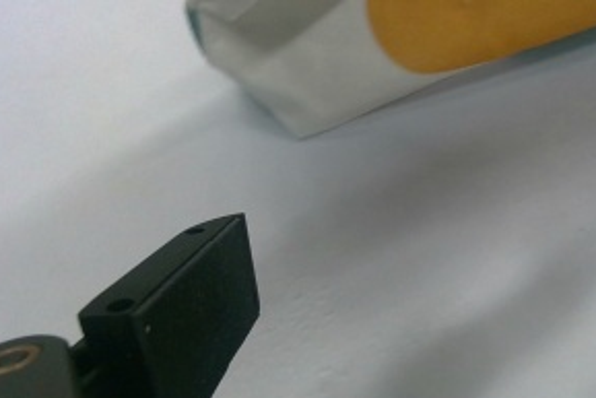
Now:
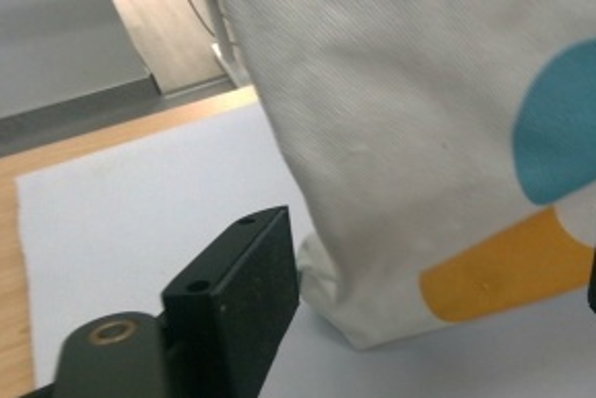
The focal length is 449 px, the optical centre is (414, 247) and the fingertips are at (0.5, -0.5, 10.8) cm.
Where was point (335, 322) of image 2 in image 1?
[259, 95]
